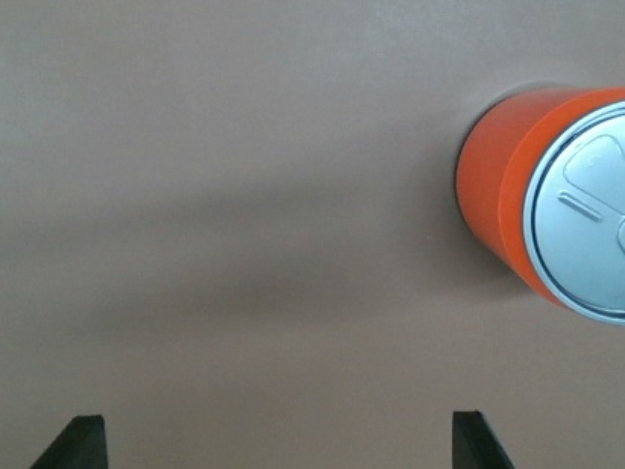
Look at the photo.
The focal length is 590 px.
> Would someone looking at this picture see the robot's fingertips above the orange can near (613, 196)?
No.
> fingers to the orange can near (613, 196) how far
The orange can near (613, 196) is 33.7 centimeters away.
